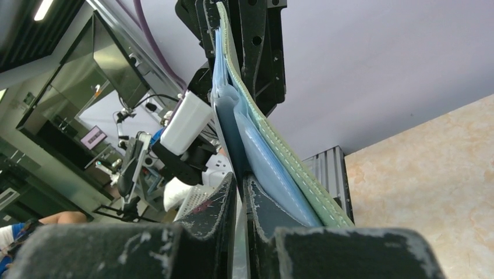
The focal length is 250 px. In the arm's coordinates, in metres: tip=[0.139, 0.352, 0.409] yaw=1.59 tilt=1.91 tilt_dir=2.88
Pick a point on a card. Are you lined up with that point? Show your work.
Card: pixel (228, 139)
Going straight down, the gripper lands: below the picture
Offset right in the picture ≈ 0.015 m
Offset up in the picture ≈ -0.017 m, after correcting for the viewing angle (in raw pixels, the point is above the landing spot)
Picture right, in the arm's axes = (cos(yaw), sin(yaw)) = (cos(1.59), sin(1.59)) = (-0.019, 1.000)
Picture up, in the arm's axes = (-sin(yaw), cos(yaw)) = (-1.000, -0.019)
Move = offset right × picture right + offset up × picture up = 0.015 × (-0.019, 1.000) + (-0.017) × (-1.000, -0.019) = (0.017, 0.015) m
Target = tip + move = (0.139, 0.352) + (0.017, 0.015) = (0.156, 0.367) m
Length of the move = √(0.017² + 0.015²) = 0.023 m
Lined up (within 0.02 m)? 0.023 ≥ 0.02, so no
